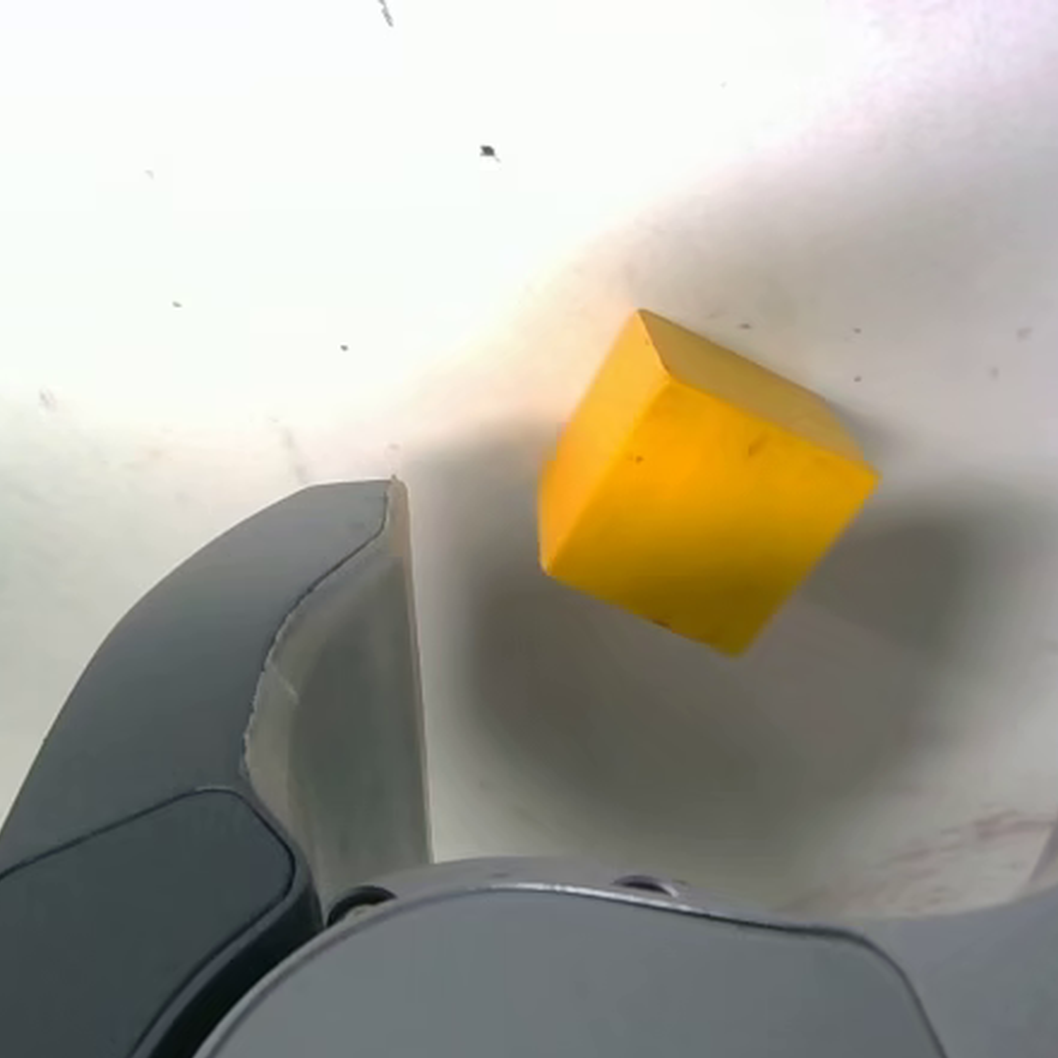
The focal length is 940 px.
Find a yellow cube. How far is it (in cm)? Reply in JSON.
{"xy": [704, 478], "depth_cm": 15.1}
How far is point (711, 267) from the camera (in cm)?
17.3
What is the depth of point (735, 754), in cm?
22.9
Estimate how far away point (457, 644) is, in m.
0.22
